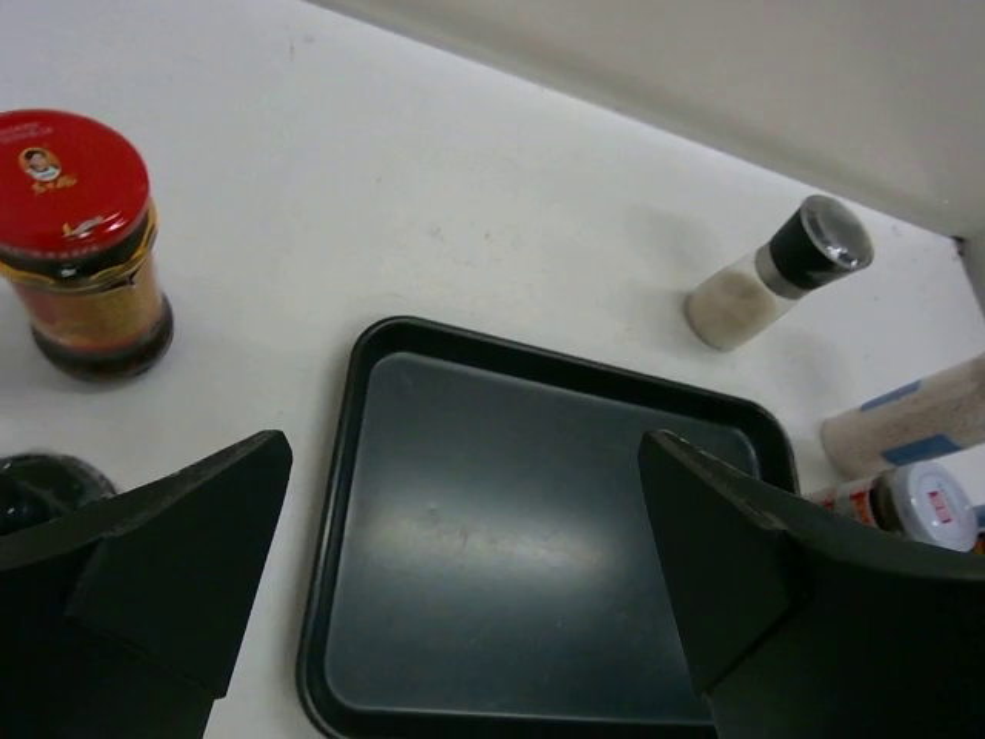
> For alignment with the red-capped jar at pixel (x=77, y=207), would you move the gripper left or right? Reply in plain English.
Relative to the end effector, the red-capped jar at pixel (x=77, y=207) falls on the left.
> Distance the end effector must still advance to draw level with the red-capped jar at pixel (x=77, y=207) in m? Reply in plain English.
Only counting the approach direction, the red-capped jar at pixel (x=77, y=207) is forward of the fingertip plane by 0.108 meters.
> Find the left/right offset of the black cap at pixel (x=822, y=245) relative to the tips of the gripper. (Unit: m) Reply in plain English.
I need to move sideways to line up with the black cap at pixel (x=822, y=245), and the move is 0.235 meters to the right.
> My fingers vs the black tray at pixel (x=487, y=601): how far apart, left to right in m? Reply in plain English.
The side-to-side move that centers the gripper on the black tray at pixel (x=487, y=601) is 0.008 meters to the right.
> What's the forward offset of the black cap at pixel (x=822, y=245) from the fingertips along the tool axis in m? Reply in plain English.
The approach depth from the fingertips to the black cap at pixel (x=822, y=245) is about 0.242 meters.
> Camera distance of the black tray at pixel (x=487, y=601) in m? Reply in plain English.
The camera is separated from the black tray at pixel (x=487, y=601) by 0.352 meters.
